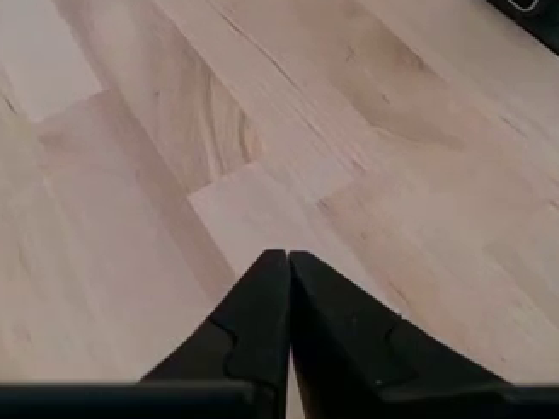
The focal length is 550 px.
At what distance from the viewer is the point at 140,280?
8.98 inches

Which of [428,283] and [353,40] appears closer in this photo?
[428,283]

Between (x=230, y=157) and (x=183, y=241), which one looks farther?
(x=230, y=157)

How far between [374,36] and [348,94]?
0.042 metres

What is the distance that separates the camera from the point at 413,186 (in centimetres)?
24.9

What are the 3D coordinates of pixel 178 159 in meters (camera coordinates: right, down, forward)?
(-0.048, -0.024, 0.257)

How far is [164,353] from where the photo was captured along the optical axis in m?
0.214

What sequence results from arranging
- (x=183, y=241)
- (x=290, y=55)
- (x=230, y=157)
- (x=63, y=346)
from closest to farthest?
(x=63, y=346), (x=183, y=241), (x=230, y=157), (x=290, y=55)

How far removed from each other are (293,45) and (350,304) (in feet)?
0.763

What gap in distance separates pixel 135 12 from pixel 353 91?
0.134 metres

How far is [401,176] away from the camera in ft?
0.824

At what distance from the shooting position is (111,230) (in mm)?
239

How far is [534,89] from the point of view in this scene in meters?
0.274

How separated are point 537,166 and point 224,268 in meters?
0.146

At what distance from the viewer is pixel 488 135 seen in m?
0.261

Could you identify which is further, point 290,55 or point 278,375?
point 290,55

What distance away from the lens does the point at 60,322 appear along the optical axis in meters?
0.220

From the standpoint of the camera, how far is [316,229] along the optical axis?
23.9 cm

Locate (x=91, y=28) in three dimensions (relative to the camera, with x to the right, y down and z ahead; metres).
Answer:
(-0.107, -0.103, 0.301)

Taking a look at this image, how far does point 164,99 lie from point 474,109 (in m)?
0.151

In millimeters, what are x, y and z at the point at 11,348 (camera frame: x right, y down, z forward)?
(-107, 56, 215)

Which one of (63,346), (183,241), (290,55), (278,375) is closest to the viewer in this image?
(278,375)
